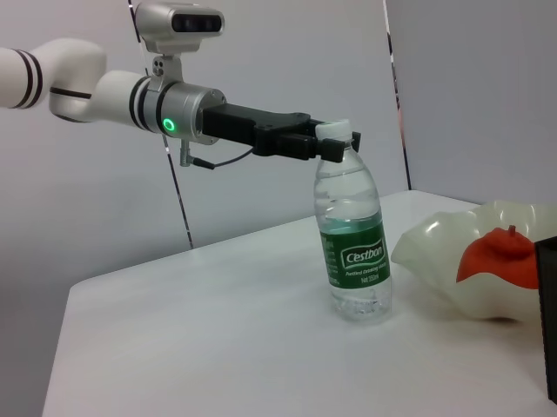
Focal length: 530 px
Check the length of the bottle. Measure in mm.
The estimated length of the bottle is 181 mm.
Determine the physical width of the bottle. Measure in mm.
The bottle is roughly 58 mm across.
What's the distance from my viewpoint to the fruit plate in mm?
The distance from the camera to the fruit plate is 561 mm.
From the bottle seen at <345, 193>, how far is the fruit plate seen at <430, 249> in mm?
From the bottle seen at <345, 193> to the fruit plate seen at <430, 249> it is 148 mm.
